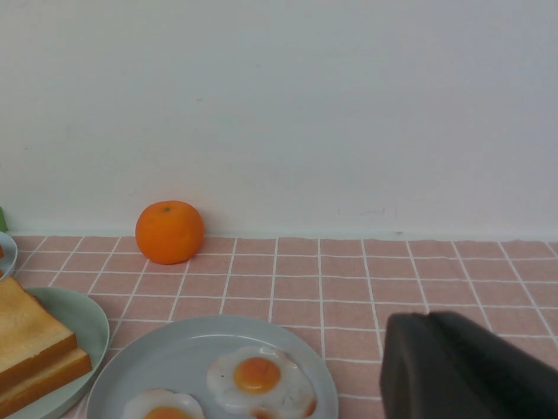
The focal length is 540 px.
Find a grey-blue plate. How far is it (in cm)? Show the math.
Position in the image: (165, 360)
Edges: (102, 370), (328, 370)
Apparent size = 328 - 102 = 226 px
True size ≈ 18.0 cm
Distance from the camera = focal length * true size / apparent size = 540 * 18.0 / 226 = 43.0 cm
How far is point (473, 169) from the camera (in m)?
0.562
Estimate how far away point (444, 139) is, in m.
0.550
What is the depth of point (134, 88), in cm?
57.1
